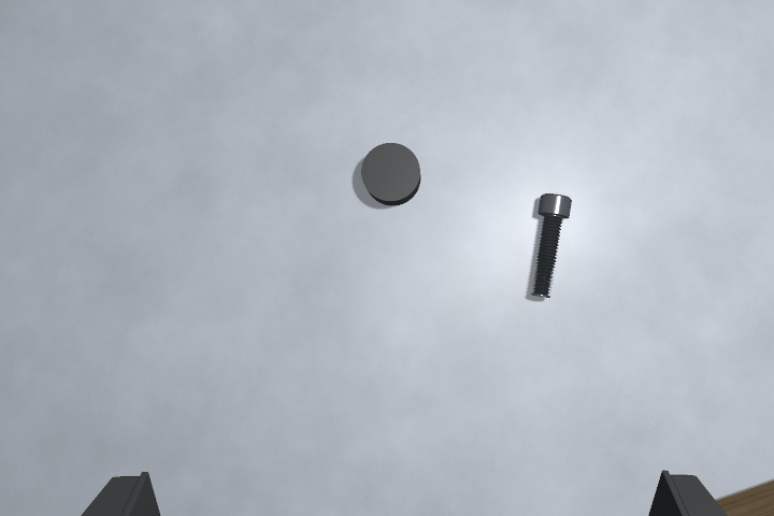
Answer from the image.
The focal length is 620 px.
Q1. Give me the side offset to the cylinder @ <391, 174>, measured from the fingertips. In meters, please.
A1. 0.011 metres left.

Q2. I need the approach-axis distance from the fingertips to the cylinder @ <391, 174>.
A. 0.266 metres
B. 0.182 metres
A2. A. 0.266 metres

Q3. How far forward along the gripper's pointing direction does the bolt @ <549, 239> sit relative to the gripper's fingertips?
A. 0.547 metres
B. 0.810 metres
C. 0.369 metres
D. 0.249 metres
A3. D. 0.249 metres

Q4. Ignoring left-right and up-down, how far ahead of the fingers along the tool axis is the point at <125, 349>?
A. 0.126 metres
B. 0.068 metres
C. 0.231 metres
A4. C. 0.231 metres

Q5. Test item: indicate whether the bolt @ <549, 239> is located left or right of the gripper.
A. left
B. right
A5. B. right

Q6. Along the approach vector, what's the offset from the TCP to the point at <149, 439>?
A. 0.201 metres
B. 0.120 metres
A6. A. 0.201 metres

